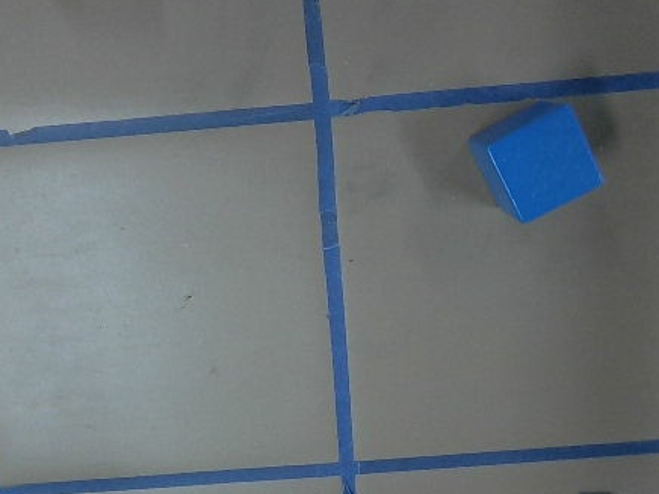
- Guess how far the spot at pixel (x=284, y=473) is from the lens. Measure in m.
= 0.47
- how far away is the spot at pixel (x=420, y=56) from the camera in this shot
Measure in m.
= 0.41
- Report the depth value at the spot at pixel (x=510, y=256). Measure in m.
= 0.44
